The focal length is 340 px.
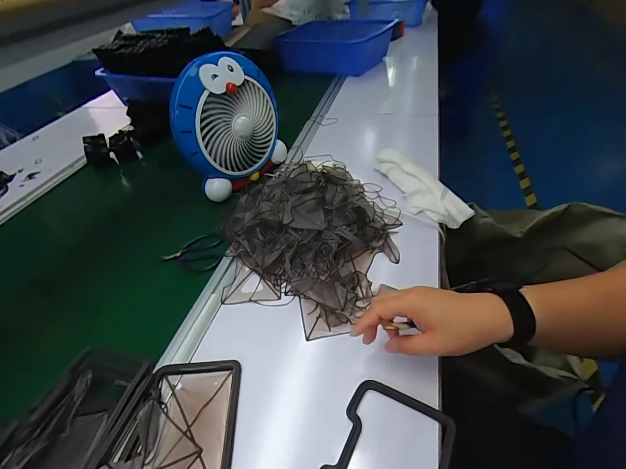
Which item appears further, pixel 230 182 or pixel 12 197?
pixel 12 197

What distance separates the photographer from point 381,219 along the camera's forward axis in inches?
23.56

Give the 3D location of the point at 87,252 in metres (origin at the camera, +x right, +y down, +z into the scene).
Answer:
(-0.723, 0.057, 1.101)

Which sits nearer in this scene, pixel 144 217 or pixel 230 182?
pixel 230 182

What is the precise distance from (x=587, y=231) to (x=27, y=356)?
1614 millimetres

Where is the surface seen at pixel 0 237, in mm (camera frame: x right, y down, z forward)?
(-881, 8, 969)

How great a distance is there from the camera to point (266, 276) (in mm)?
525

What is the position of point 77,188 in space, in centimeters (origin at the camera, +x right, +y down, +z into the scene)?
(-67.0, -13.2, 98.0)

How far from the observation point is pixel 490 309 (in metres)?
0.346

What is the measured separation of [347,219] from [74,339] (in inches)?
42.70

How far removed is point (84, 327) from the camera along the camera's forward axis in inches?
45.31

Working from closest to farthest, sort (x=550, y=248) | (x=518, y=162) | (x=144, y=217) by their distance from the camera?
(x=550, y=248) → (x=144, y=217) → (x=518, y=162)

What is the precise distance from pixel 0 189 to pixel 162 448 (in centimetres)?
76.5

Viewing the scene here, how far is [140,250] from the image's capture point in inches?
45.63

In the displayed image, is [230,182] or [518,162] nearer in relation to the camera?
[230,182]

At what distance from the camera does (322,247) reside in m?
0.526

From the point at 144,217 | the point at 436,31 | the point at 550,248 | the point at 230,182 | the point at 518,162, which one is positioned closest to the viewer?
the point at 230,182

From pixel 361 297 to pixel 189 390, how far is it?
0.249 m

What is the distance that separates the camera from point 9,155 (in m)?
0.934

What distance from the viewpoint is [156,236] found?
114.4 centimetres

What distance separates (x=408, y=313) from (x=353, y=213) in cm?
24.4

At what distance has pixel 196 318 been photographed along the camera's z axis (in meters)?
0.488

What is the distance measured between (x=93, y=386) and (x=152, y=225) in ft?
2.561
